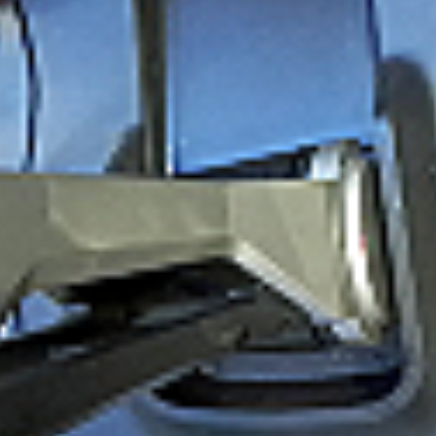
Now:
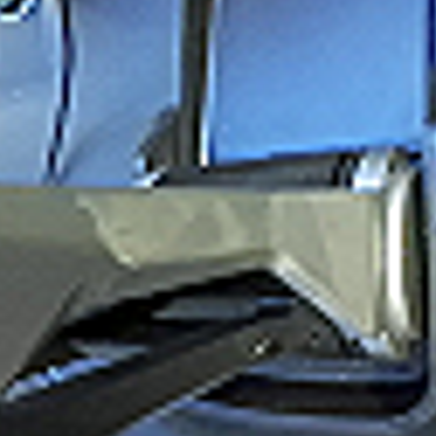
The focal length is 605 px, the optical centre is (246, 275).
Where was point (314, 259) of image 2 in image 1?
[273, 245]
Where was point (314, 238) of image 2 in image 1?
[272, 225]
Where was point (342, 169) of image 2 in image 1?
[299, 163]
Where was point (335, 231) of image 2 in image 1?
[292, 218]
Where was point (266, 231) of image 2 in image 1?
[222, 218]
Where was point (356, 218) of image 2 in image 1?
[312, 204]
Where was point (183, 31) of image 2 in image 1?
[138, 52]
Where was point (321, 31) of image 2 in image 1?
[270, 40]
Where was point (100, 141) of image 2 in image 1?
[67, 166]
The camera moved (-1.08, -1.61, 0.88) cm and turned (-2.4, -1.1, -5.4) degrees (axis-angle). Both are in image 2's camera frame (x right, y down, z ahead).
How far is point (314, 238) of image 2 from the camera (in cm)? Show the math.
Match in image 1: (272, 225)
Lens distortion: small
Without the rotation = (272, 225) rotated by (2.4, 1.1, 5.4) degrees = (290, 203)
Disparity in y = 203 − 238 = -35 px
Pixels from centre = 203 − 275 = -72 px
Depth = (focal length × move down − pixels from centre × move ahead) ÷ disparity = (605 × (-1.61) − (-72) × 0.88) ÷ (-35) = (-974.05 − (-63.36)) ÷ (-35) = -910.69 ÷ (-35) = 26.0 cm
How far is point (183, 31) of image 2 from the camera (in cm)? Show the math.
Match in image 1: (138, 52)
Lens distortion: small
Without the rotation = (138, 52) rotated by (2.4, 1.1, 5.4) degrees = (171, 15)
Disparity in y = 15 − 31 = -16 px
Pixels from centre = 15 − 275 = -260 px
Depth = (focal length × move down − pixels from centre × move ahead) ÷ disparity = (605 × (-1.61) − (-260) × 0.88) ÷ (-16) = (-974.05 − (-228.8)) ÷ (-16) = -745.25 ÷ (-16) = 46.6 cm
